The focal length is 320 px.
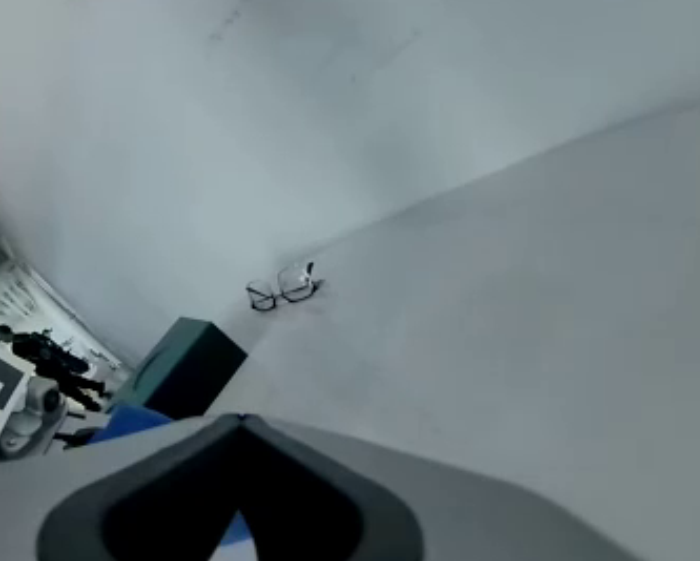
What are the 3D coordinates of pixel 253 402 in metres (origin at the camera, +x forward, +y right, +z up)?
(0.308, -0.093, -0.128)

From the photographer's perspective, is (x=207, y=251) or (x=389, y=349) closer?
(x=389, y=349)

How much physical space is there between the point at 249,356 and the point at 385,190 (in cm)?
27.1

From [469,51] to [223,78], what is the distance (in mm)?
285

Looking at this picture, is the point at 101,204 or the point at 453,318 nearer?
the point at 453,318

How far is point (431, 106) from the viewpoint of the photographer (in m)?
0.313

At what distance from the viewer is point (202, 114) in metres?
0.386

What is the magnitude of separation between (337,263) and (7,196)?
5.944ft

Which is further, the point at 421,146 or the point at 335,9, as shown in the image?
the point at 421,146

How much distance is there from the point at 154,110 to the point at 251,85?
197mm

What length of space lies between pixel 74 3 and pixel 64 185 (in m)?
0.636

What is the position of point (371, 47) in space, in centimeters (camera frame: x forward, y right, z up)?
(28.2, 3.5, 22.8)

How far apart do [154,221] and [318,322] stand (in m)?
0.532

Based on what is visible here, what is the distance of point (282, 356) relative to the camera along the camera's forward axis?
1.120ft

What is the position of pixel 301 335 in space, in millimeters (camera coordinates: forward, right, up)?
(349, -51, -61)

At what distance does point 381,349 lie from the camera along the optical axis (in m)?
0.269

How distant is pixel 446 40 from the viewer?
0.860 ft

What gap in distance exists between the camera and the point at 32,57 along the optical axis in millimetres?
339

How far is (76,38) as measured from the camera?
12.10 inches

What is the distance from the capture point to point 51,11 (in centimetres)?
26.6

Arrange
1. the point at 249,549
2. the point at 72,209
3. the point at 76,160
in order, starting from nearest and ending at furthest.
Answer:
1. the point at 249,549
2. the point at 76,160
3. the point at 72,209

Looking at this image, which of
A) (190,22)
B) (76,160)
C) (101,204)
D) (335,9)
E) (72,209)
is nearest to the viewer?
(335,9)

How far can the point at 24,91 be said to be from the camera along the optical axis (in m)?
0.413
